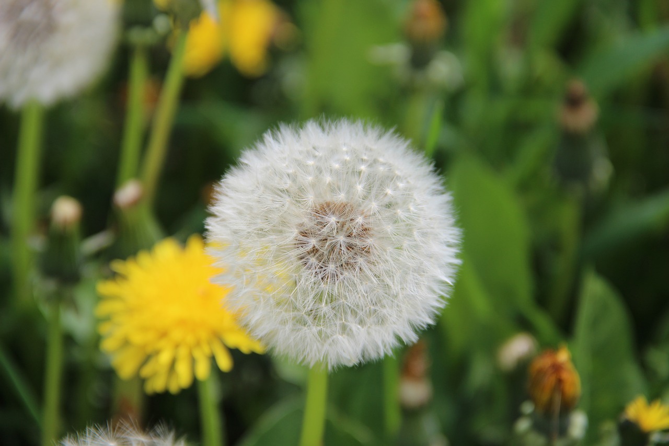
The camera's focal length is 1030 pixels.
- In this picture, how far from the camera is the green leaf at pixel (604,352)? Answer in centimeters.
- 23.2 cm
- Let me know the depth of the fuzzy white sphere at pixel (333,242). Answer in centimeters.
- 17.4 cm
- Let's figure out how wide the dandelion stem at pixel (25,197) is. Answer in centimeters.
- 0.5 cm
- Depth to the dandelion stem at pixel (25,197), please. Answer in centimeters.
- 23.3 cm
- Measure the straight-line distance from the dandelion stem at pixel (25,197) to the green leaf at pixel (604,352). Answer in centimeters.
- 13.6 cm
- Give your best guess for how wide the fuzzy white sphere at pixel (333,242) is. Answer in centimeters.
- 4.2 cm
